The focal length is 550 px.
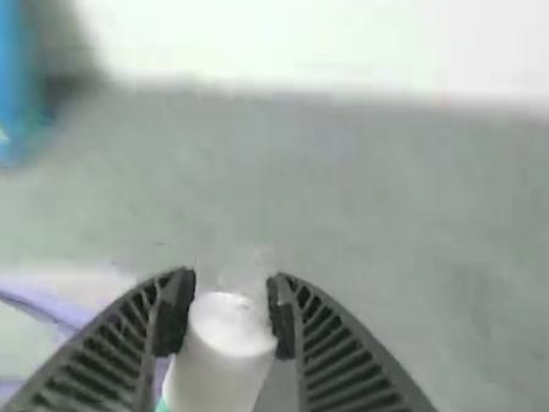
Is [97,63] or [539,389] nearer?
[539,389]

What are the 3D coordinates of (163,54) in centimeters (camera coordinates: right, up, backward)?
(-11.7, 16.1, -58.2)

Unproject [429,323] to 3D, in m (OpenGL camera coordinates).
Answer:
(0.101, -0.077, -0.367)

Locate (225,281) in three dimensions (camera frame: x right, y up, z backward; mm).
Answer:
(-37, -56, -415)

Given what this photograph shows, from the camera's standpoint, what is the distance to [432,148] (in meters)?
0.479

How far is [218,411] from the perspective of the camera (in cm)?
12.9

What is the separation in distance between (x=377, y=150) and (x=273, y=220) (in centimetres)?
11.7

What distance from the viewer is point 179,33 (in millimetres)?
555

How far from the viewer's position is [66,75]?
64.8cm

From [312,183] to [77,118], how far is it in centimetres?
28.7

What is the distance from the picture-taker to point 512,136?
47.3 centimetres

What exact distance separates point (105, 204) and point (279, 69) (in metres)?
0.215

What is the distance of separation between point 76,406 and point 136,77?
0.574 meters

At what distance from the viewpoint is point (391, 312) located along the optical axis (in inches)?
14.82

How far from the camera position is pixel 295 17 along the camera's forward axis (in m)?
0.503

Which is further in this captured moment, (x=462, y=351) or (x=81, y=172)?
(x=81, y=172)

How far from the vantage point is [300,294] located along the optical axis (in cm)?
12.2

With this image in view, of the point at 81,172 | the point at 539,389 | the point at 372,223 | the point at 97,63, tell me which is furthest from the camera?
the point at 97,63

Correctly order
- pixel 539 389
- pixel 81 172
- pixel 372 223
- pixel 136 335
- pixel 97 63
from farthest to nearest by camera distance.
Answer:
pixel 97 63 → pixel 81 172 → pixel 372 223 → pixel 539 389 → pixel 136 335

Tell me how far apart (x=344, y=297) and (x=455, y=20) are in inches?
9.90

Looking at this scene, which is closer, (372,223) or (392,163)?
(372,223)

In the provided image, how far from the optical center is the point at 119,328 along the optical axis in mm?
109

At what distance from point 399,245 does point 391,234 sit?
0.012 m
